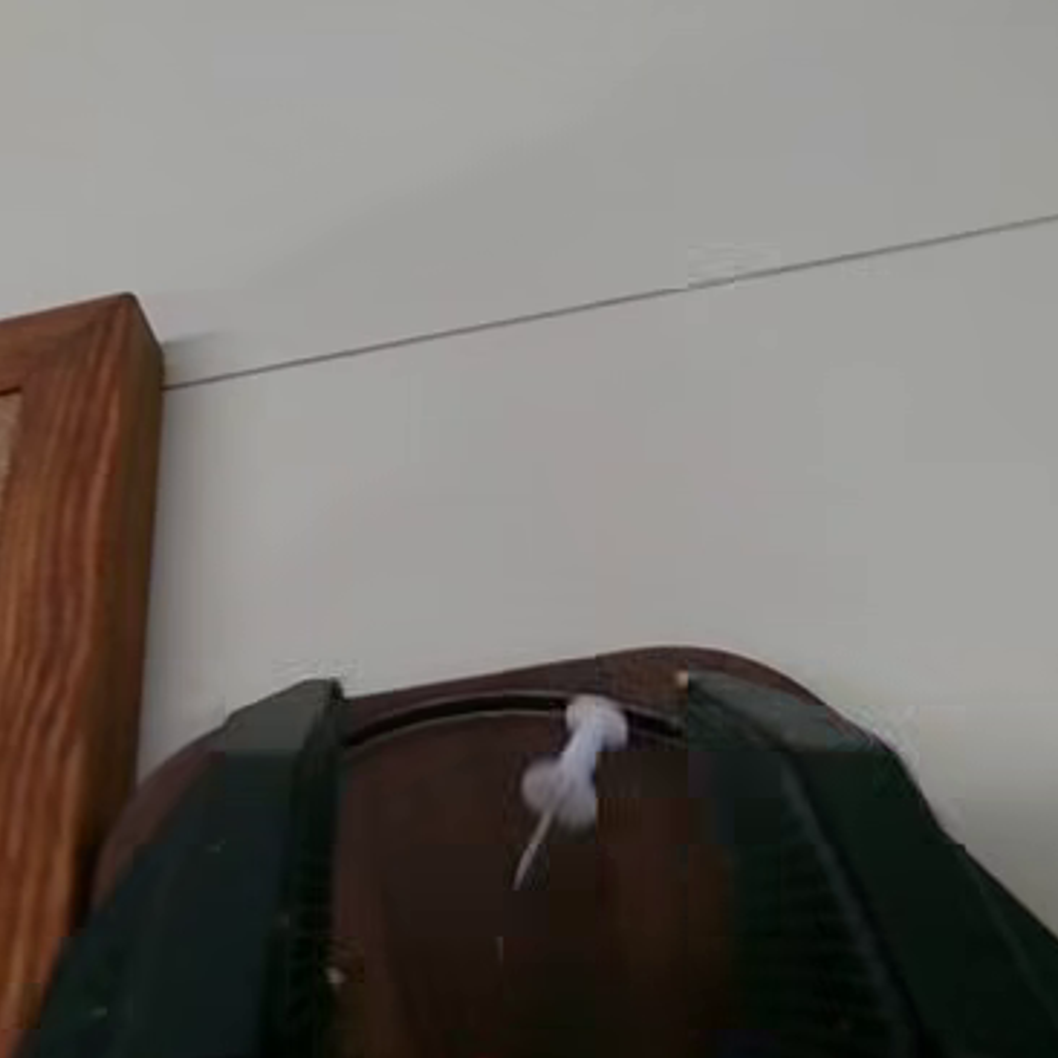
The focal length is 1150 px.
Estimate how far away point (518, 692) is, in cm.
14.3
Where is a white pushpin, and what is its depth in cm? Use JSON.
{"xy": [570, 764], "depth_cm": 13.6}
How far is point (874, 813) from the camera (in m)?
0.071
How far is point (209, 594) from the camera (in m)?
0.163
